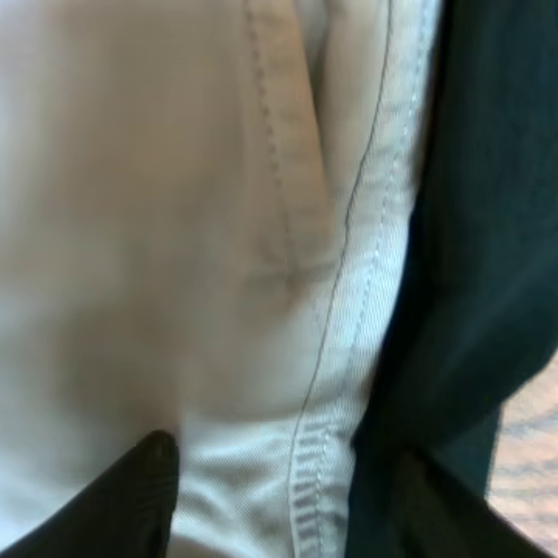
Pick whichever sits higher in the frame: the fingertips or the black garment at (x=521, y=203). the black garment at (x=521, y=203)
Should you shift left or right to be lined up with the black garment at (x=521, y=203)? right
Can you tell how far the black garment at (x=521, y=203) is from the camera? about 9.4 centimetres
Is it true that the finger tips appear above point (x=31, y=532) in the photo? yes
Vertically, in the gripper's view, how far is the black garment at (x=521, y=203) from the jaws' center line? 4.4 centimetres up
